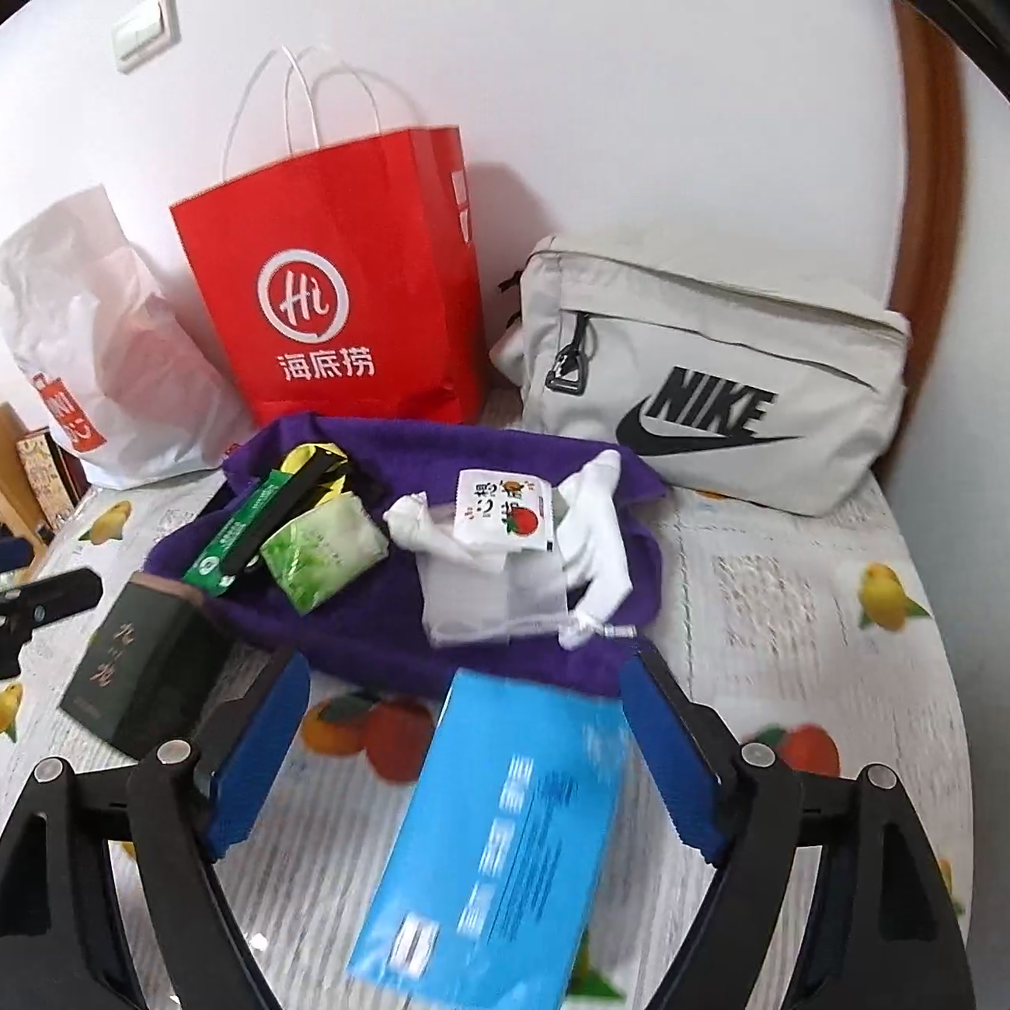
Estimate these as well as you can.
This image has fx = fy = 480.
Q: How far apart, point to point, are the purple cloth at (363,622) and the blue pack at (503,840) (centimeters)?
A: about 17.9 cm
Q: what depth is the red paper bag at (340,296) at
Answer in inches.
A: about 13.1 in
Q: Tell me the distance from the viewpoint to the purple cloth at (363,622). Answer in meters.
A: about 0.308 m
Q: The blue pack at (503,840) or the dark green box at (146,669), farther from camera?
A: the dark green box
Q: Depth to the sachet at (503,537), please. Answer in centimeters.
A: about 28.8 cm
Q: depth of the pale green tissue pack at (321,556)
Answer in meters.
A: about 0.306 m
